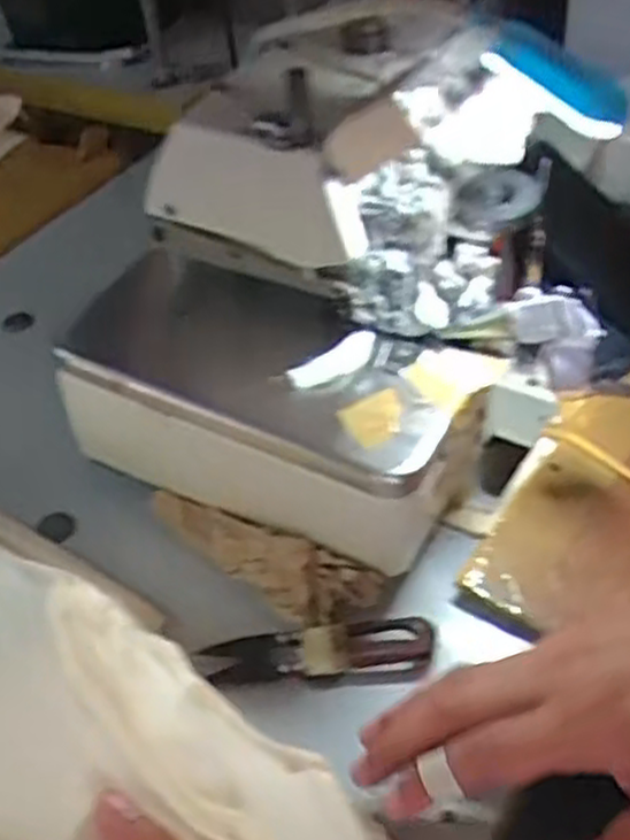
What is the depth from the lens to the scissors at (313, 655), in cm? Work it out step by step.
Opposite edges: (191, 662), (434, 647)
Real span across the view ≈ 12.1 cm
Span in pixels = √((434 - 191)² + (662 - 647)²) = 243 px
Focal length ≈ 910 px
Distance from the camera = focal length · real span / span in pixels = 910 · 12.1 / 243 = 45.3 cm
